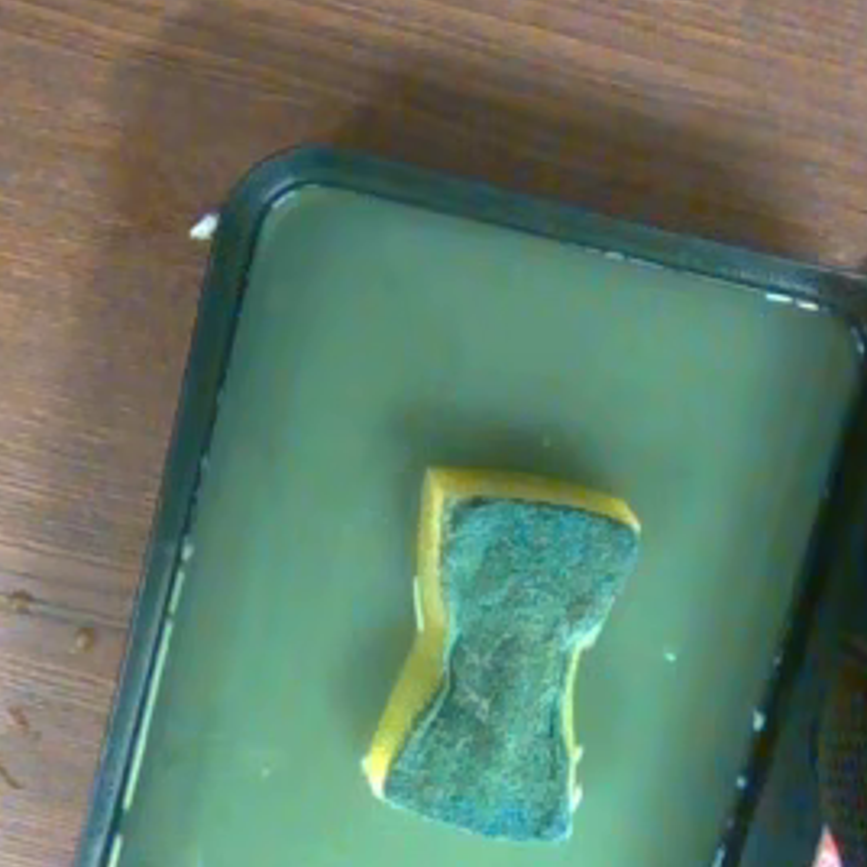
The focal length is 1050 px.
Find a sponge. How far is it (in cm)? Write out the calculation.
Location: (512, 648)
Edges: (463, 829), (538, 477)
Span in the image = sqrt((538 - 463)**2 + (829 - 477)**2) = 360 px
Real span ~ 9.6 cm
Depth = focal length * real span / span in the image = 1050 * 9.6 / 360 = 28.0 cm
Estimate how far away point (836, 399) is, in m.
0.29
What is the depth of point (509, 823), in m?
0.28
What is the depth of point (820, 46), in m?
0.29
